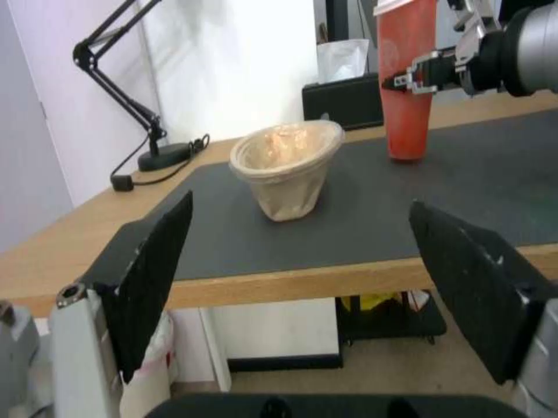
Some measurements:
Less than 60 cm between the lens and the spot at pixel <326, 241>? yes
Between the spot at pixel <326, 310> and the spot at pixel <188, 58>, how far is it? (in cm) 86.7
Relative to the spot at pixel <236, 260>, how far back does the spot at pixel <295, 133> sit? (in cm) 15.2
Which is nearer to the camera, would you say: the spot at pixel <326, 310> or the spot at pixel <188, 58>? spot at pixel <188, 58>
